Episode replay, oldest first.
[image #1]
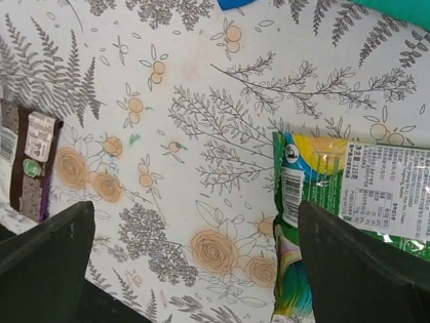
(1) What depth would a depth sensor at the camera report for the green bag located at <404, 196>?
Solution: 221 millimetres.
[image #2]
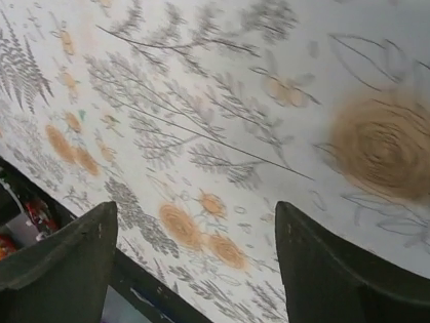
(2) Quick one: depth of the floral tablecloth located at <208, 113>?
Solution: 195 millimetres.
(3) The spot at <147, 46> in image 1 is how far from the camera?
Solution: 282 millimetres.
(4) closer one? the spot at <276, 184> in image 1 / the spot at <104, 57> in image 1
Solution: The spot at <276, 184> in image 1.
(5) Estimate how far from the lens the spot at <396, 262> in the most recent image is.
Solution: 168 millimetres.
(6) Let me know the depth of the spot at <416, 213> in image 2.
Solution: 149 millimetres.
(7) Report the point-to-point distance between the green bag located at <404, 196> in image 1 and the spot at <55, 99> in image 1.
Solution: 272 millimetres.
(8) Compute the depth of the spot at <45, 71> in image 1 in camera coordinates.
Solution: 330 millimetres.
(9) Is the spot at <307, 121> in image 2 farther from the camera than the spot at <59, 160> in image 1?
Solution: No.
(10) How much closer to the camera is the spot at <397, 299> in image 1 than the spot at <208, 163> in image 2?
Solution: 142 millimetres.
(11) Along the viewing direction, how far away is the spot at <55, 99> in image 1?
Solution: 335 millimetres.
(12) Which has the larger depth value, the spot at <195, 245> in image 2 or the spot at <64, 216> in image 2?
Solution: The spot at <64, 216> in image 2.
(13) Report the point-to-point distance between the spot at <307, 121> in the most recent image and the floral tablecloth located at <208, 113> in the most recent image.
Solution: 54 millimetres.
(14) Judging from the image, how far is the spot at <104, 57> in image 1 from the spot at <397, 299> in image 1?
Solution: 274 millimetres.
